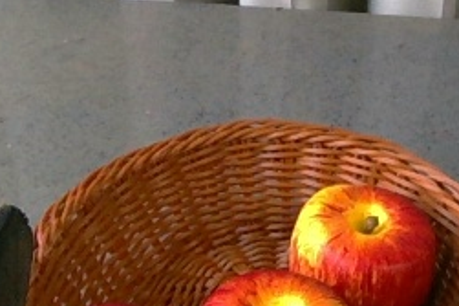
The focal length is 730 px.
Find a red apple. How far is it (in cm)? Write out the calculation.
Pixel: (361, 239)
Edge pixels: (312, 198), (424, 300)
Apparent size = √((424 − 312)² + (300 − 198)²) = 151 px
Actual size ≈ 7.1 cm
Depth = focal length × actual size / apparent size = 730 × 7.1 / 151 = 34.3 cm
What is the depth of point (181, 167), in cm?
41.0
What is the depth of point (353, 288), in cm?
32.6
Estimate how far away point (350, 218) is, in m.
0.348
